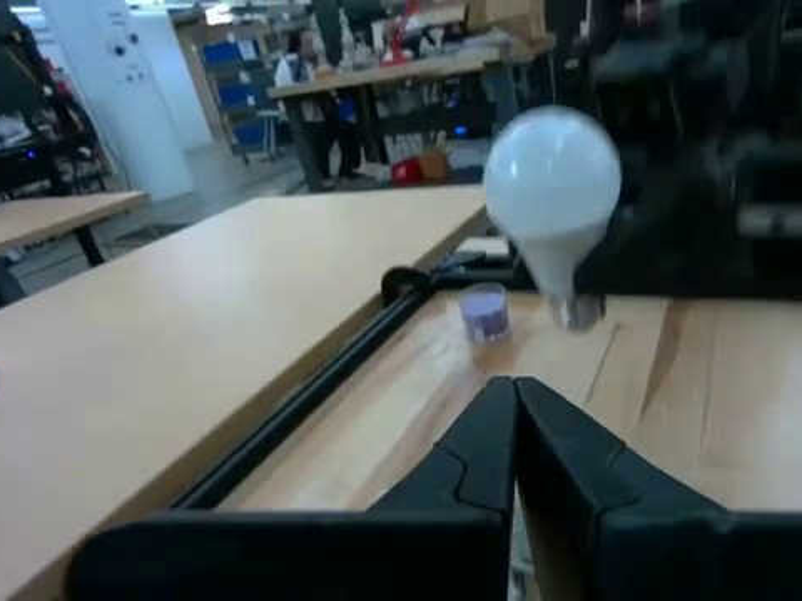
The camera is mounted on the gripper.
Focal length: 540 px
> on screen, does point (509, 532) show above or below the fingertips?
below
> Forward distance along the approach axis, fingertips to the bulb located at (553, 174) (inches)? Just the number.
4.8
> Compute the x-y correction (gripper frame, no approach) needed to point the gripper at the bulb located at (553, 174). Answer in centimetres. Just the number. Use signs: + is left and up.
-2.5, 3.1
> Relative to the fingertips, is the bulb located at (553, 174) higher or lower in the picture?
higher
